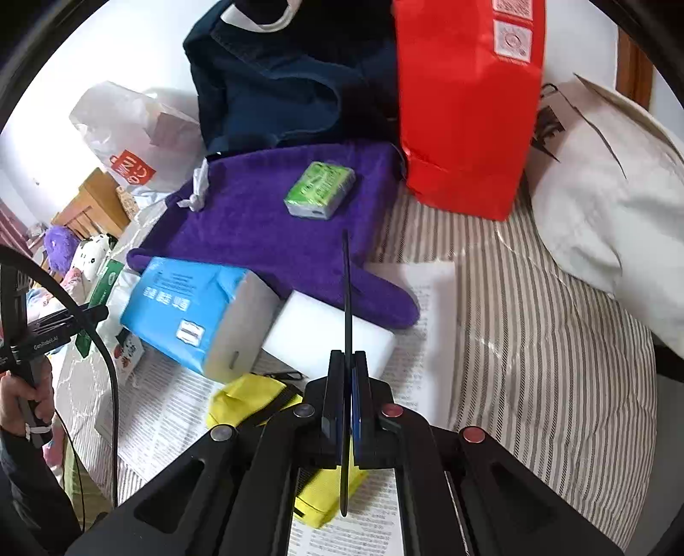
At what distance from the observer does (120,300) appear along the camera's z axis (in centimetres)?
25.3

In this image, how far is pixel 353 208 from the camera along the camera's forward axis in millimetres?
274

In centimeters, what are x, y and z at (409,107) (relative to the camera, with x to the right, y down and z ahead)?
(5.2, -15.2, 17.5)

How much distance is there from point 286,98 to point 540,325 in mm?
455

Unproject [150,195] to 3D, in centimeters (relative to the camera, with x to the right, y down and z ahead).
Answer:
(-43.3, -21.0, 43.3)

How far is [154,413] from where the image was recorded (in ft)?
0.641

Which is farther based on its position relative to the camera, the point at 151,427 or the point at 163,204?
the point at 163,204

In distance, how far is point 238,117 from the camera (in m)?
0.362

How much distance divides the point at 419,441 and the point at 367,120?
1.034 feet

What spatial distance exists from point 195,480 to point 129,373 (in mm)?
278

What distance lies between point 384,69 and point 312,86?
0.116m

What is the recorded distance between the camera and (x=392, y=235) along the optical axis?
0.251 metres

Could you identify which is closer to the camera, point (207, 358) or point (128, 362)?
point (207, 358)

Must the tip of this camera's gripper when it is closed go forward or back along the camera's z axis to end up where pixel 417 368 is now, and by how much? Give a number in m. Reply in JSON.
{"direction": "forward", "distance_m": 0.049}

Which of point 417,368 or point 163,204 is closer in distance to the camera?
point 417,368

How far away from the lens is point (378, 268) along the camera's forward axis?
23.2 cm

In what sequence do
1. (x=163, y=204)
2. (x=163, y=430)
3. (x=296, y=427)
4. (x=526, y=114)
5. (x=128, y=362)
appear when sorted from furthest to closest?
(x=163, y=204)
(x=128, y=362)
(x=163, y=430)
(x=526, y=114)
(x=296, y=427)

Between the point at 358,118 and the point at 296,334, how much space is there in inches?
9.53

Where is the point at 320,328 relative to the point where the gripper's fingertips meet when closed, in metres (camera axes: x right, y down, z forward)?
(-0.019, -0.011, 0.045)

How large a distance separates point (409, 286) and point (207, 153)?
38.4 centimetres

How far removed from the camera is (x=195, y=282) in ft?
0.621

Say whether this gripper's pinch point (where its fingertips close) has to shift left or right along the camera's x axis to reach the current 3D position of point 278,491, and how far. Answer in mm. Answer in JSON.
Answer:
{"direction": "left", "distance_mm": 17}

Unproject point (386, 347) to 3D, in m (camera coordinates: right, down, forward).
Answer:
(0.025, 0.035, 0.161)

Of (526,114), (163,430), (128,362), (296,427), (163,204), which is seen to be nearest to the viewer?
(296,427)

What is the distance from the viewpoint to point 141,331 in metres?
0.181

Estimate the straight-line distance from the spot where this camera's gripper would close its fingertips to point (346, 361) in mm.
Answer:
13

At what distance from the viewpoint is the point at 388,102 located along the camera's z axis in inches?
10.79
